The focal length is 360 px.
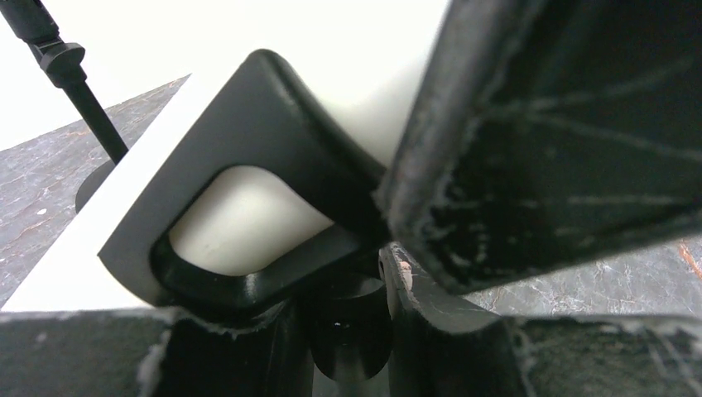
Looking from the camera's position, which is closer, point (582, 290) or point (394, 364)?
point (394, 364)

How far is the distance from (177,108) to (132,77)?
553mm

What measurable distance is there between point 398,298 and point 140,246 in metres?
0.06

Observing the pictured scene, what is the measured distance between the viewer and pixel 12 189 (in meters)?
0.36

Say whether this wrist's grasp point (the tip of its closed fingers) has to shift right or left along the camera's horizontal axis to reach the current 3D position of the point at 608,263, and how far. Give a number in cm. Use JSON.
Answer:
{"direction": "right", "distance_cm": 19.1}

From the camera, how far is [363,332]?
0.10m

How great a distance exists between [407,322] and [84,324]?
5.4 cm

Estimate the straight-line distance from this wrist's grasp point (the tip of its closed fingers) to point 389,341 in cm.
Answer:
5.2

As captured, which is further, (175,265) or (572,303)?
(572,303)

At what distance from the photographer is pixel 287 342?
0.07 metres

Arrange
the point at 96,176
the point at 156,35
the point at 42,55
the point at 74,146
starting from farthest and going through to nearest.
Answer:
the point at 156,35 → the point at 74,146 → the point at 96,176 → the point at 42,55

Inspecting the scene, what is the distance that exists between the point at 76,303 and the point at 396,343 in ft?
0.23

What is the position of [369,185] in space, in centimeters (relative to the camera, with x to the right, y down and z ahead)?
(0.2, -0.2, 4.9)

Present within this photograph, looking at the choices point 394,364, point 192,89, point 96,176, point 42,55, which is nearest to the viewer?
point 192,89

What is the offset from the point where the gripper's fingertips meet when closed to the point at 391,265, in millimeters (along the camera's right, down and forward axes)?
(12, 1, -42)

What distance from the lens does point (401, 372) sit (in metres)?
0.08

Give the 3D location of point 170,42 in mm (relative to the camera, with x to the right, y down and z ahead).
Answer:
(-271, -229, 518)

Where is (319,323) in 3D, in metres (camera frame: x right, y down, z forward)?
(-0.010, 0.034, 0.097)

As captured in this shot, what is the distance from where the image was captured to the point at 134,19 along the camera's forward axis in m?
0.47

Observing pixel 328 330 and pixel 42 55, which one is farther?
pixel 42 55

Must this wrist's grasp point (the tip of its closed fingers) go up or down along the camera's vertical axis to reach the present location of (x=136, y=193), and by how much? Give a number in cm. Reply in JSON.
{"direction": "up", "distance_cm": 1.9}

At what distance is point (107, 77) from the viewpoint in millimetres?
479

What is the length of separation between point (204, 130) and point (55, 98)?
0.55 m

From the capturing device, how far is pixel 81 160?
38.9 cm

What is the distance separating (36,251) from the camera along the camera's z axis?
11.91 inches

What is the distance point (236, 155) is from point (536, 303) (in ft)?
0.84

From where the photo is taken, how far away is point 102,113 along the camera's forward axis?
0.29 metres
